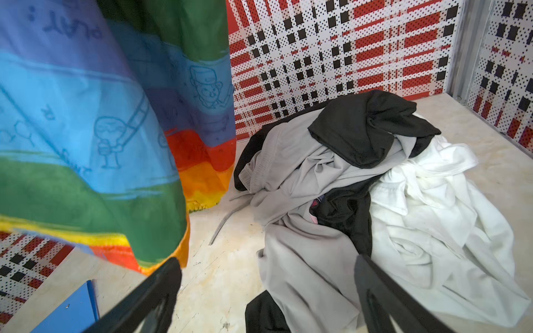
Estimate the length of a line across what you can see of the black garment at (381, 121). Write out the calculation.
Real size ≈ 13.2 cm
Edges: (348, 162), (401, 97)
Size in the image = √((401 − 348)² + (162 − 97)²) = 84 px
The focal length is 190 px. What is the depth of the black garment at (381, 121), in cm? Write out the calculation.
Distance from the camera = focal length × real size / size in the image = 190 × 13.2 / 84 = 29.9 cm
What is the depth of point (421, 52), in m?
0.48
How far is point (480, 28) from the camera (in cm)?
40.7
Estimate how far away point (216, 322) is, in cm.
29.4
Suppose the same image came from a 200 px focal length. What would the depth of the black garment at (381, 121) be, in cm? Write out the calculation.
Distance from the camera = focal length × real size / size in the image = 200 × 13.2 / 84 = 31.4 cm
